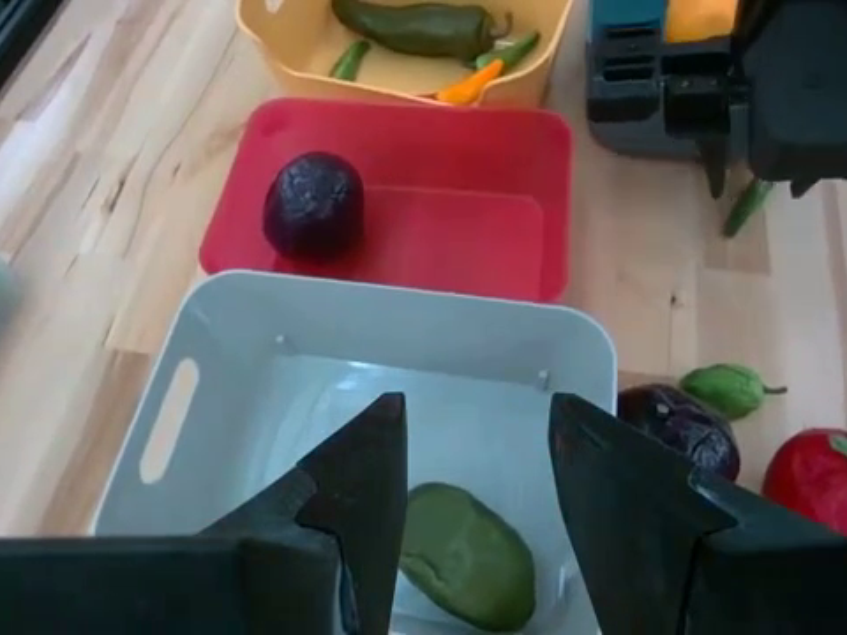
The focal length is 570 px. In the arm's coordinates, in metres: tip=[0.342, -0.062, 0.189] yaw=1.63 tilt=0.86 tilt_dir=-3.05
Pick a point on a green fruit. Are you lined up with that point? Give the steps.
Green fruit: pixel (463, 556)
Spot straight below the gripper: (466, 543)
Offset right in the image: about -0.001 m
Offset up in the image: about -0.006 m
Image right, in the arm's axes = (cos(yaw), sin(yaw)) = (cos(1.63), sin(1.63)) = (-0.059, 0.998)
Image up, in the arm's axes = (-sin(yaw), cos(yaw)) = (-0.998, -0.059)
Move = offset right * image right + offset up * image up = -0.001 * (-0.059, 0.998) + (-0.006) * (-0.998, -0.059) = (0.006, -0.001) m
New position = tip + move = (0.342, -0.062) + (0.006, -0.001) = (0.348, -0.063) m
Length of the move = sqrt(0.006^2 + (-0.001)^2) = 0.006 m
Lined up (within 0.02 m)? 0.006 < 0.02, so yes
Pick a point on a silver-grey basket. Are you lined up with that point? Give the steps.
Silver-grey basket: pixel (262, 381)
Spot straight below the gripper: (466, 543)
Offset right in the image: about -0.110 m
Offset up in the image: about 0.092 m
Image right, in the arm's axes = (cos(yaw), sin(yaw)) = (cos(1.63), sin(1.63)) = (-0.059, 0.998)
Image up, in the arm's axes = (-sin(yaw), cos(yaw)) = (-0.998, -0.059)
Move = offset right * image right + offset up * image up = -0.110 * (-0.059, 0.998) + 0.092 * (-0.998, -0.059) = (-0.085, -0.115) m
New position = tip + move = (0.342, -0.062) + (-0.085, -0.115) = (0.257, -0.177) m
Length of the move = sqrt((-0.085)^2 + (-0.115)^2) = 0.143 m
Lined up (within 0.02 m)? 0.143 >= 0.02, so no
